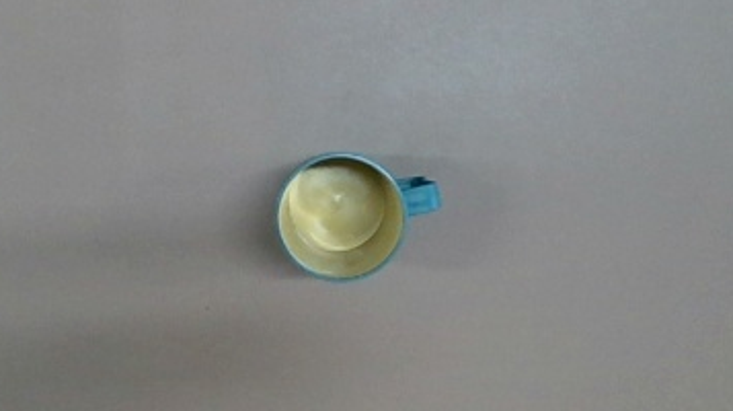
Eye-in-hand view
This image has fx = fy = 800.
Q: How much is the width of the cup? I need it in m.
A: 0.092 metres
